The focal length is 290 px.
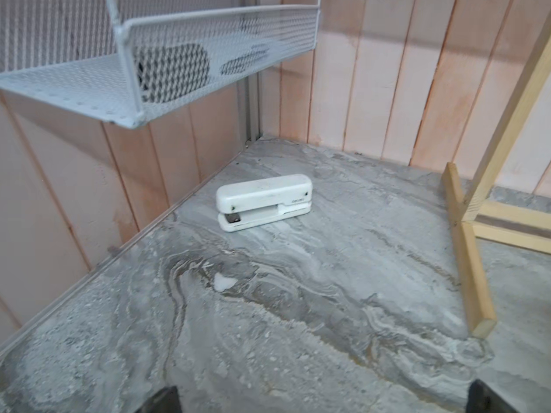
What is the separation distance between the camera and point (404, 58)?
1.318ft

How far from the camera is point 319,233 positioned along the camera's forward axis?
0.316m

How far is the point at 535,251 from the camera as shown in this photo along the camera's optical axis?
0.287 metres

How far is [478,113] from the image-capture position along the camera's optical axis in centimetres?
39.0

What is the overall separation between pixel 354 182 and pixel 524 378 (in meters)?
0.277

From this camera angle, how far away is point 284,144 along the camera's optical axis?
1.632 feet

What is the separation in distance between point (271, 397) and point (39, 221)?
25.8 centimetres

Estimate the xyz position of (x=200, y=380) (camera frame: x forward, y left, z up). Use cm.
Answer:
(19.7, 4.8, -10.9)

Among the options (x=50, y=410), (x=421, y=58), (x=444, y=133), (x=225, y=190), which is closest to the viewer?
(x=50, y=410)

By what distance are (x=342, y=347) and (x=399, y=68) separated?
369 mm

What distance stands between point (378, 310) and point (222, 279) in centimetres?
13.8

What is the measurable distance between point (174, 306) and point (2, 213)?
0.528 feet

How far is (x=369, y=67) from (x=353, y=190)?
17.5 centimetres

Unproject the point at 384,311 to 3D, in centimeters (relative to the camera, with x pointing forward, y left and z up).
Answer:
(23.3, -9.3, -8.4)

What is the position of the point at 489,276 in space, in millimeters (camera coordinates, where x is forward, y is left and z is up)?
(262, -216, -66)

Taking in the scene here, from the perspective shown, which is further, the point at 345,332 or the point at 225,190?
the point at 225,190

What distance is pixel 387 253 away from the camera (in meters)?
0.290

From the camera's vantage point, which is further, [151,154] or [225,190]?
[151,154]

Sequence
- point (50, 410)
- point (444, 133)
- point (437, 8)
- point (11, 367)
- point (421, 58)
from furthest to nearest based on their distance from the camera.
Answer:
1. point (444, 133)
2. point (421, 58)
3. point (437, 8)
4. point (11, 367)
5. point (50, 410)

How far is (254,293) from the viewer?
9.97 inches

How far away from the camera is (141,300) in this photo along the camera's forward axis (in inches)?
9.91

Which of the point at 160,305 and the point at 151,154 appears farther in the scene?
the point at 151,154

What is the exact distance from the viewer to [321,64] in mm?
449
